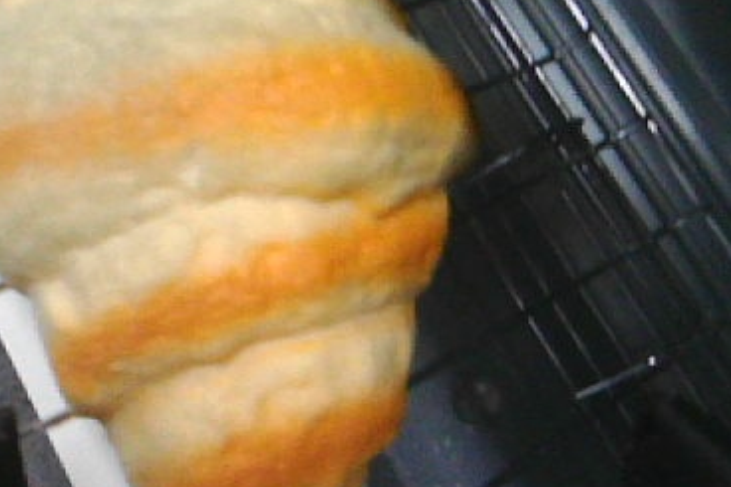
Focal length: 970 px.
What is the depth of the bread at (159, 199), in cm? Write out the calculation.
Actual size ≈ 6.6 cm
Edges: (22, 290), (410, 34)
Size in pixels = √((410 - 22)² + (290 - 34)²) = 465 px
Depth = focal length · actual size / size in pixels = 970 · 6.6 / 465 = 13.8 cm
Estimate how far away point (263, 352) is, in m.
0.129
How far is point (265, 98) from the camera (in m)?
0.127
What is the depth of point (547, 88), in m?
0.283
